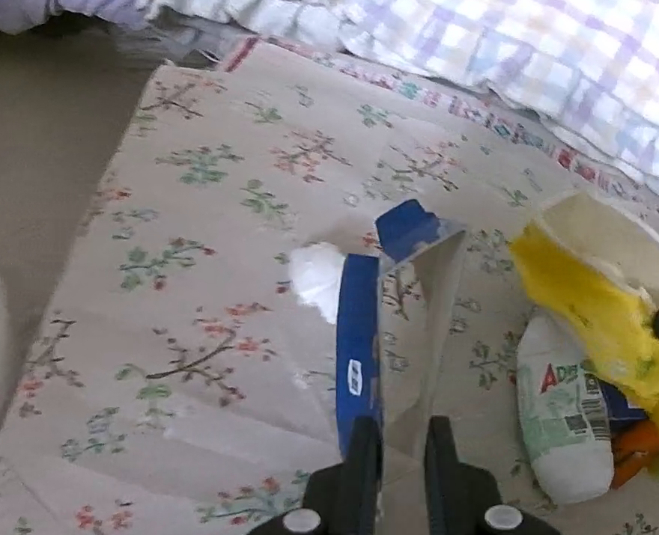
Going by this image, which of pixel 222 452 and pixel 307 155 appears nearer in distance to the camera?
pixel 222 452

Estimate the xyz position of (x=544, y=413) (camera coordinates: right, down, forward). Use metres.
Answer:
(0.112, 0.076, 0.214)

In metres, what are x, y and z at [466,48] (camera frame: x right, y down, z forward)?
(0.111, -0.193, 0.356)

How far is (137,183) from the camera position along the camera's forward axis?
277 mm

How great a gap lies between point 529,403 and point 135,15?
0.705 metres

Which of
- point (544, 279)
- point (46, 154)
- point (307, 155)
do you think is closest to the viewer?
point (544, 279)

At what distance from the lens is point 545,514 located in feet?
0.635

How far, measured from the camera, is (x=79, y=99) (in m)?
0.815

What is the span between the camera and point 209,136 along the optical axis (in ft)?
1.028

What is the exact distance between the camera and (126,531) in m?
0.160

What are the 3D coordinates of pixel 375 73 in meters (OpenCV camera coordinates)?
(0.036, -0.177, 0.393)

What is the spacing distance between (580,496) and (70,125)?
94.7 centimetres

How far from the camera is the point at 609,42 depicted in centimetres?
31.7

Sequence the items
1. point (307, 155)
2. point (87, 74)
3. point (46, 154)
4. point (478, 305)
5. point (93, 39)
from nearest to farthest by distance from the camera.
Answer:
point (478, 305) → point (307, 155) → point (46, 154) → point (87, 74) → point (93, 39)

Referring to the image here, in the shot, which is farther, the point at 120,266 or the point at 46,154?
the point at 46,154

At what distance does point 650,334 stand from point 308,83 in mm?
312

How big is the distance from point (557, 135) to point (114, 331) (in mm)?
388

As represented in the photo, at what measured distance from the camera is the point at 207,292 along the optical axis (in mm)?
240

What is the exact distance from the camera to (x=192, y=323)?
22.8 centimetres

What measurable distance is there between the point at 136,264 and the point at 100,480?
11.7cm

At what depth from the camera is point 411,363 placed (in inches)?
9.32

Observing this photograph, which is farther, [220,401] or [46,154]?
[46,154]

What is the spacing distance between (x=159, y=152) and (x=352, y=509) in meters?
0.281
